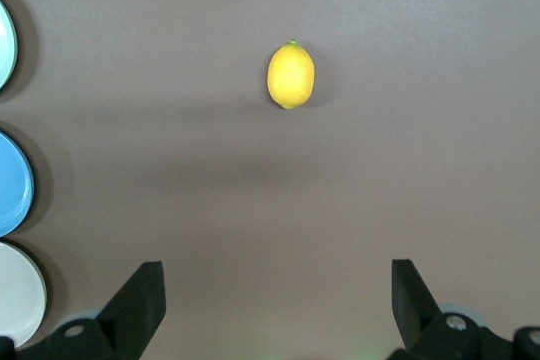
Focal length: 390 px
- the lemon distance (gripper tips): 384 mm
